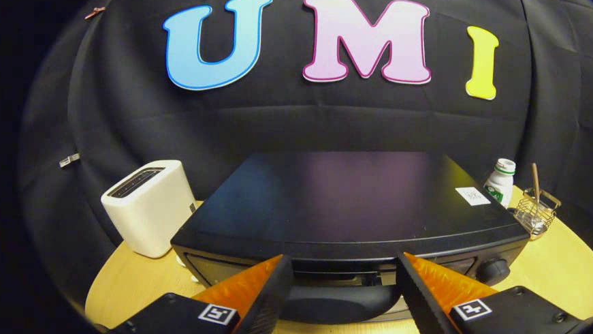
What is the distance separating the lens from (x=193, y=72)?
0.52m

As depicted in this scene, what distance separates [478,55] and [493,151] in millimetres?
431

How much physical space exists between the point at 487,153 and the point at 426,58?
0.47 meters

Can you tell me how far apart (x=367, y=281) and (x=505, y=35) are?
1.02m

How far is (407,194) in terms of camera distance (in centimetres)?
20.4

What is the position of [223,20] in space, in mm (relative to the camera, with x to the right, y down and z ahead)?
(-231, -451, 460)

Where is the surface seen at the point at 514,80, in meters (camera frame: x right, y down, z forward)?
(0.803, -0.401, 0.479)

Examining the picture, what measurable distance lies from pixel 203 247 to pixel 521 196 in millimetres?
774

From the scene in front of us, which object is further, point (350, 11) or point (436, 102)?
point (436, 102)

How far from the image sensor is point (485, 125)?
1.851ft

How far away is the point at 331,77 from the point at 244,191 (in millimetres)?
437

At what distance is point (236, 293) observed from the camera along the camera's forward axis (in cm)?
9.5

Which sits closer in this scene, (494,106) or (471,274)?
(471,274)

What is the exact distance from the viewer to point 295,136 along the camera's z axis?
1.959ft

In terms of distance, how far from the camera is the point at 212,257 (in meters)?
0.16

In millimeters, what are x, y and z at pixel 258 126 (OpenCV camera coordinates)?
(-105, -123, 586)

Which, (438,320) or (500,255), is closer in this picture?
(438,320)

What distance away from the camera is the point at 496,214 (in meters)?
0.14

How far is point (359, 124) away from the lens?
1.901ft

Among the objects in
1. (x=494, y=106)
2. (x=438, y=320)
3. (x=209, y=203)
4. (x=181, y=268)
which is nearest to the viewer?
(x=438, y=320)

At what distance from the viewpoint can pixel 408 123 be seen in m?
0.57

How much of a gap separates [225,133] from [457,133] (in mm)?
714

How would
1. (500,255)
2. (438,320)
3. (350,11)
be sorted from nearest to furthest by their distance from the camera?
(438,320) < (500,255) < (350,11)
